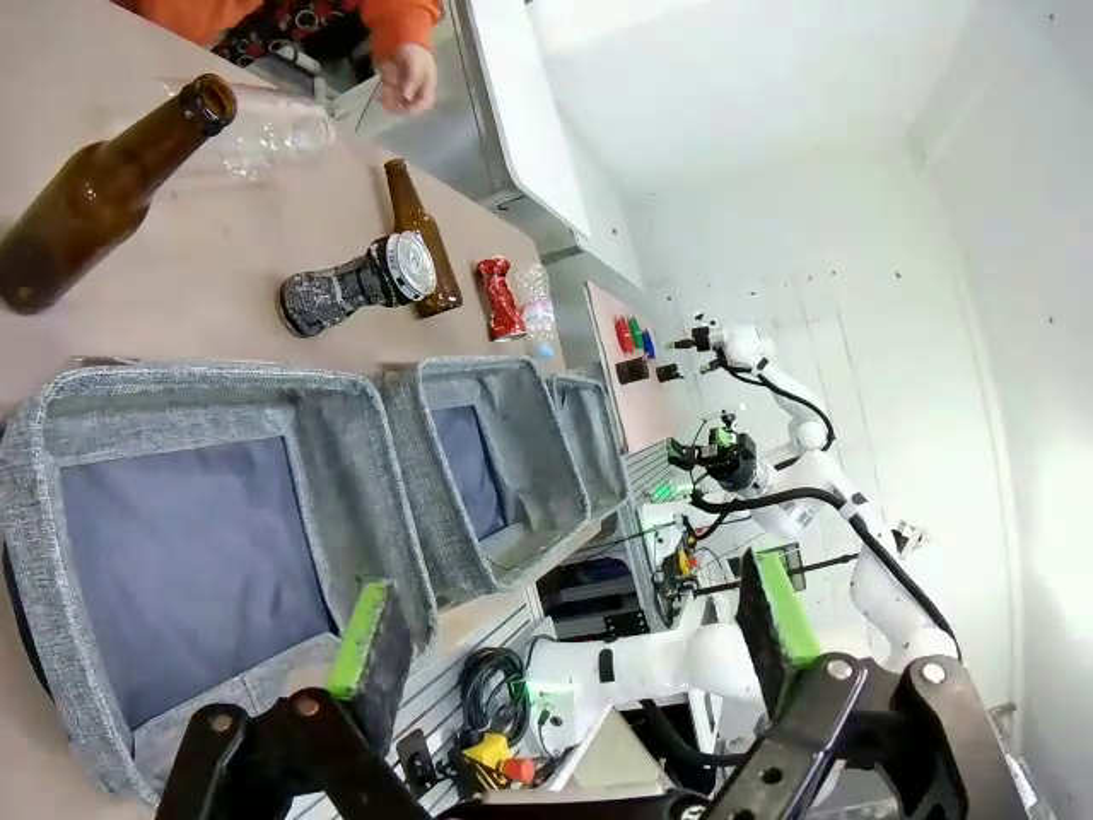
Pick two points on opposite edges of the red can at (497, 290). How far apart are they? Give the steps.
Physical size ≈ 12.5 cm
Edge pixels: (490, 258), (510, 339)
Apparent size = √((510 − 490)² + (339 − 258)²) = 83 px
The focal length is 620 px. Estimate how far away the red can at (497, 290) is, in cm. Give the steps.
Depth = focal length × physical size / apparent size = 620 × 12.5 / 83 = 93.4 cm
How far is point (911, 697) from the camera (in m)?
0.08
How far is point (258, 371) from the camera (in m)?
0.36
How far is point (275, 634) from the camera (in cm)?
40.0
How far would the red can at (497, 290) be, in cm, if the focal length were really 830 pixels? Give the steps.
Depth = focal length × physical size / apparent size = 830 × 12.5 / 83 = 125.0 cm
